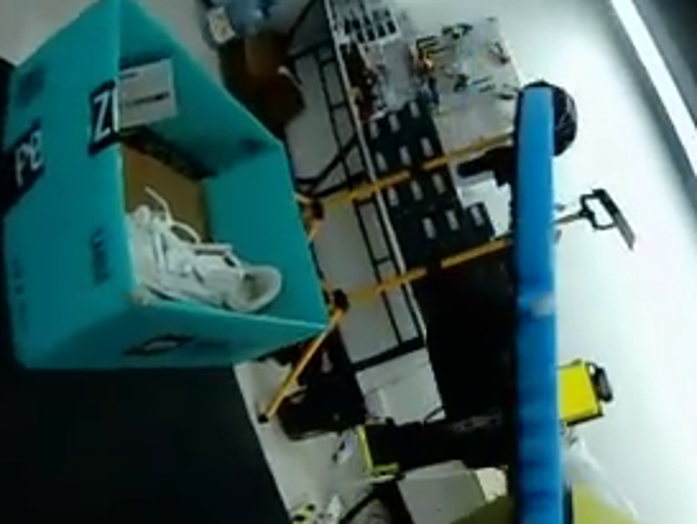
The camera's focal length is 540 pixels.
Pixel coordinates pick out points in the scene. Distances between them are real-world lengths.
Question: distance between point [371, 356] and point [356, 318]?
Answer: 25.5 centimeters

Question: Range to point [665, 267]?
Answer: 280.8 centimeters

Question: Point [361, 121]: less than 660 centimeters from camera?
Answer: Yes

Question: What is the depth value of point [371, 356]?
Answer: 325.7 centimeters

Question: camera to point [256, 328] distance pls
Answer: 55.5 centimeters

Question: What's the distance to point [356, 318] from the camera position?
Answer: 333.8 centimeters

